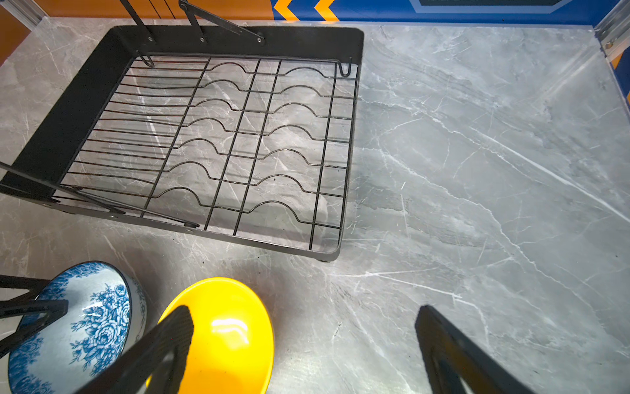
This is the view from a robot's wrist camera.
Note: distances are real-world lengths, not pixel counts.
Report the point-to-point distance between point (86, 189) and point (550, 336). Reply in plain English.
The actual distance between point (86, 189) and point (550, 336) is close to 59.5 centimetres.
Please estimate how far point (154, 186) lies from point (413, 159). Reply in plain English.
Measured point to point, point (154, 186) and point (413, 159) are 36.5 centimetres apart.
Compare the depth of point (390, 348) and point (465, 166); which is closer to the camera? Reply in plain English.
Of point (390, 348) and point (465, 166), the one in front from the camera's view is point (390, 348).
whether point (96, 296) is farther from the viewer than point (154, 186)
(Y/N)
N
